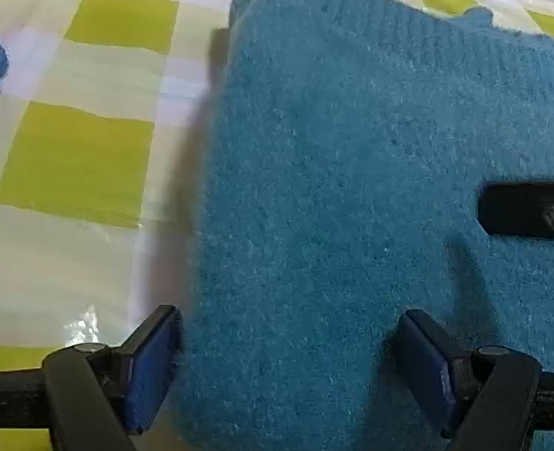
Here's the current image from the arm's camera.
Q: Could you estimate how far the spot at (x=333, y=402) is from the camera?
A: About 14.2 cm
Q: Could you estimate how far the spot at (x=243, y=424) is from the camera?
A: About 13.4 cm
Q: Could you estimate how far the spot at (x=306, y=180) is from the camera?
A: About 17.7 cm
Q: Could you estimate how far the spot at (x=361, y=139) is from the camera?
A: About 19.8 cm
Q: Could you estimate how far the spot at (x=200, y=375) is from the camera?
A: About 13.5 cm
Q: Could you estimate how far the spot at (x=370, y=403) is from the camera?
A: About 14.3 cm
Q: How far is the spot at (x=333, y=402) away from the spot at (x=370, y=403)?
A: About 1.0 cm
